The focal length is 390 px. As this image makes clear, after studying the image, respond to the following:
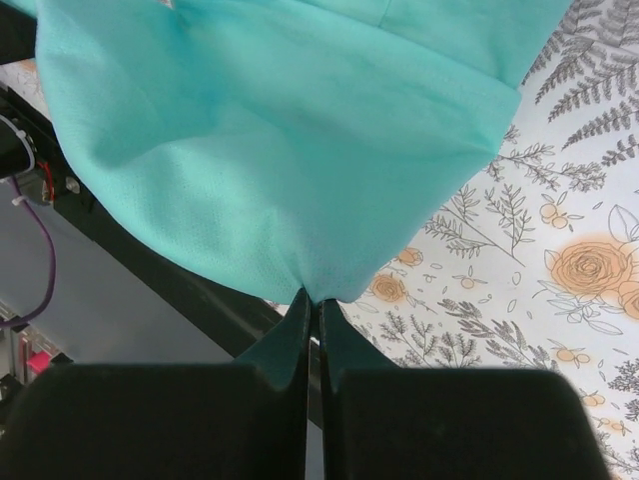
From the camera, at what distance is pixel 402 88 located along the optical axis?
0.220 m

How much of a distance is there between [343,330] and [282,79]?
18.3 centimetres

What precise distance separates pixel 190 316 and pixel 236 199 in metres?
0.362

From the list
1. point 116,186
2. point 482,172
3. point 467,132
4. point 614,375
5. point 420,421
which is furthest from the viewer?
point 614,375

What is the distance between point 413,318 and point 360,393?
0.310m

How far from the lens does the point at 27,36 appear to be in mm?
168

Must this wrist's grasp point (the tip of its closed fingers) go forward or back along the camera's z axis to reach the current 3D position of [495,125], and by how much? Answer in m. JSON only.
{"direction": "forward", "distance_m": 0.063}

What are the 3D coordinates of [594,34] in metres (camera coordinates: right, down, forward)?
(0.134, -0.102, 0.189)

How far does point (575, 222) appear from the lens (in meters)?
0.237

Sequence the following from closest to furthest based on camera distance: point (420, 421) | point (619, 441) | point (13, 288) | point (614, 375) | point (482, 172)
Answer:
point (420, 421) → point (482, 172) → point (614, 375) → point (619, 441) → point (13, 288)

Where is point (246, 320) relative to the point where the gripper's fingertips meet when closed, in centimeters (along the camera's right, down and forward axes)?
(-7.9, 6.4, 27.9)

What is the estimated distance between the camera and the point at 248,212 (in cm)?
14.7

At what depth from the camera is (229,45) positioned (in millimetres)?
236

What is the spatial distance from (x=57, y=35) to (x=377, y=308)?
0.914ft

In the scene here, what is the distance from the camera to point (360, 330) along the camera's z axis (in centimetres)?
36.3

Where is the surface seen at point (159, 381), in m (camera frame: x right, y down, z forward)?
(-0.014, 0.012, 0.033)

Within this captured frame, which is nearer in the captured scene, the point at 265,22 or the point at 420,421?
the point at 420,421

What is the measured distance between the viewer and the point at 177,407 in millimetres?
32

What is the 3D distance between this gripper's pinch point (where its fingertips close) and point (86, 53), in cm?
13.3

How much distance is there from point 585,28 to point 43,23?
24.1 cm

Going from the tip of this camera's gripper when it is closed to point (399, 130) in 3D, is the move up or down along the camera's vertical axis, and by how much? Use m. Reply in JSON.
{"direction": "up", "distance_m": 0.083}

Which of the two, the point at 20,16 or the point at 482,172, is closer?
the point at 20,16

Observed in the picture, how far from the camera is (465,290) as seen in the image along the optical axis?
0.294m

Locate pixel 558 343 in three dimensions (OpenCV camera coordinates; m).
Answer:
(0.175, 0.072, 0.284)

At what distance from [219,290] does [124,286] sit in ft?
0.545

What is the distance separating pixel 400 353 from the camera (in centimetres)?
35.6

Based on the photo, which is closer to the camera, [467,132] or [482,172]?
[467,132]
